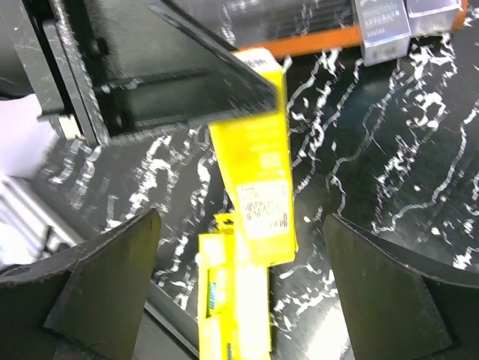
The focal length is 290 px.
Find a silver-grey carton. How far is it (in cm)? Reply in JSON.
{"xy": [383, 22], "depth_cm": 29.7}
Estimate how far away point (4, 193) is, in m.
0.580
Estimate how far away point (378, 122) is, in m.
0.345
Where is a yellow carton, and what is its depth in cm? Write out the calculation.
Location: (251, 145)
Edges: (218, 160), (289, 155)
Apparent size = √((289 - 218)² + (160 - 155)²) = 71 px
Actual size ≈ 4.2 cm
Distance from the camera = focal length · actual size / apparent size = 290 · 4.2 / 71 = 17.2 cm
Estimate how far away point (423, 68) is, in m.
0.335
